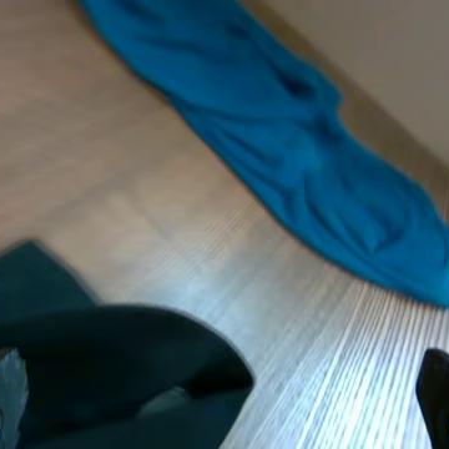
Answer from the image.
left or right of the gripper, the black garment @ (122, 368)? left
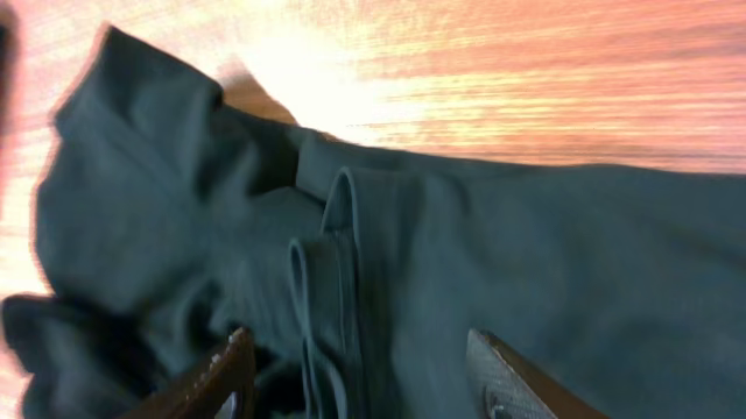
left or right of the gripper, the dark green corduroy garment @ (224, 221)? left
